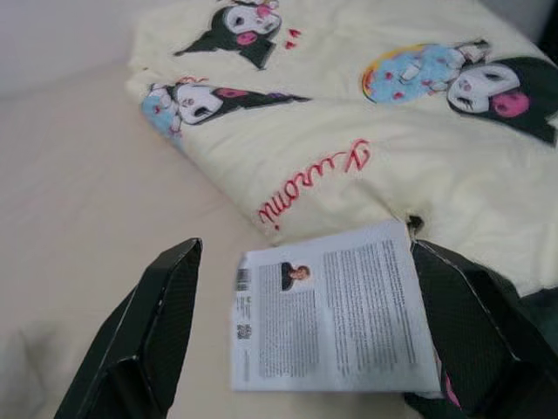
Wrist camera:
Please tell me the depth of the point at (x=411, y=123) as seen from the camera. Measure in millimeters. 361 millimeters
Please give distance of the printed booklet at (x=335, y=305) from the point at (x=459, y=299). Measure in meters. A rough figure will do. 0.26 meters
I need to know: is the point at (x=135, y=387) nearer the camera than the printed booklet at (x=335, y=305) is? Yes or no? Yes
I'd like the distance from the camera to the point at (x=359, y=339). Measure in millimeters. 315 millimeters
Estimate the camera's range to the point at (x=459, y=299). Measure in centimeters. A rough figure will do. 8 centimeters
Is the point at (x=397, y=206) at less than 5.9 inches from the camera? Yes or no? No
